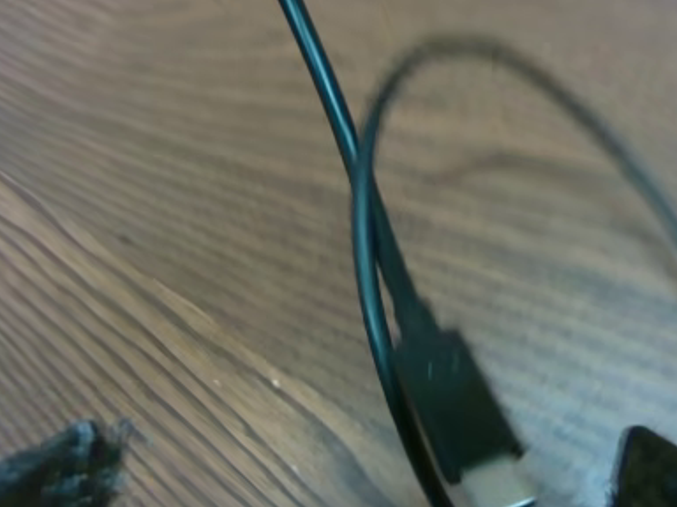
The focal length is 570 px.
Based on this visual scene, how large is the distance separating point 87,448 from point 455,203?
0.144 m

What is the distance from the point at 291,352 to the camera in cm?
18.4

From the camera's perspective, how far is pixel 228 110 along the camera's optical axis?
24.1 cm

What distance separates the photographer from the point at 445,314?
17.9 cm

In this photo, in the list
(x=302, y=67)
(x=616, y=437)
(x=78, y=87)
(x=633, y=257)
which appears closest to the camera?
(x=616, y=437)

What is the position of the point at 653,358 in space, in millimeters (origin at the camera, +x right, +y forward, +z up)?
(91, 160, -30)

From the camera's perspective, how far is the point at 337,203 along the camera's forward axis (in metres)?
0.207

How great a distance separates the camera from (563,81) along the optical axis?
21.3 cm

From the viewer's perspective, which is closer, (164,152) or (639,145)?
(639,145)

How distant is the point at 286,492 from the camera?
165 mm

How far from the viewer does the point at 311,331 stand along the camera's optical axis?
0.187 metres

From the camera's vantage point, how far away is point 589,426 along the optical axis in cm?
15.5

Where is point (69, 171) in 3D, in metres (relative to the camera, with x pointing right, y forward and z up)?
(-0.111, 0.243, 0.034)

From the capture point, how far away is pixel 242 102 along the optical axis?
241mm

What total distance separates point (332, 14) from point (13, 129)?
0.499 feet

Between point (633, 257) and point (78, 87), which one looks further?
point (78, 87)

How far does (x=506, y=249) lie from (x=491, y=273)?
10 millimetres

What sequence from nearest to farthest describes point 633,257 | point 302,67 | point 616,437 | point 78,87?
point 616,437, point 633,257, point 302,67, point 78,87

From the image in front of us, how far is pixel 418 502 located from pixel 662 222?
0.380 feet

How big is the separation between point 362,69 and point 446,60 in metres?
0.035

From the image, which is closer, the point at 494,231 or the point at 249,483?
the point at 249,483

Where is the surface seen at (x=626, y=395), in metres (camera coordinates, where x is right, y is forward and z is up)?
(0.082, 0.157, -0.040)

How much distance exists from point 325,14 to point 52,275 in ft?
0.520
